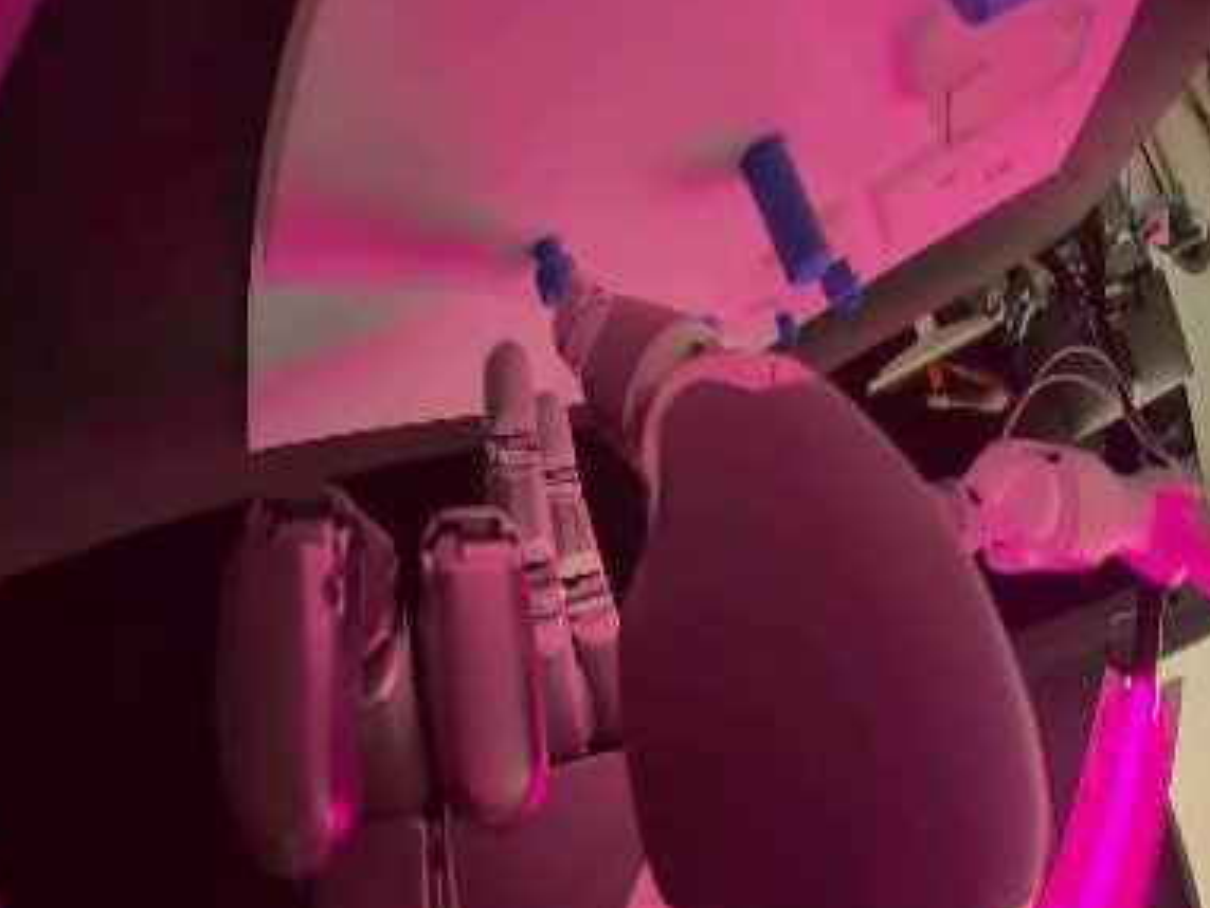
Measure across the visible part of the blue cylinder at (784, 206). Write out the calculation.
True span ≈ 4.4 cm
Edge pixels: (757, 140), (815, 281)
Span in the image = √((815 − 757)² + (281 − 140)²) = 152 px
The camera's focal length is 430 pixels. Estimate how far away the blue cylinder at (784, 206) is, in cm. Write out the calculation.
Depth = focal length × true span / span in the image = 430 × 4.4 / 152 = 12.4 cm
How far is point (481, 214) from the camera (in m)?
0.10
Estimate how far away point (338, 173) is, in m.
0.07
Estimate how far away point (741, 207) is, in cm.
15.6
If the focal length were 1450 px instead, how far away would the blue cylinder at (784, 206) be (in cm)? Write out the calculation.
Depth = focal length × true span / span in the image = 1450 × 4.4 / 152 = 42.0 cm
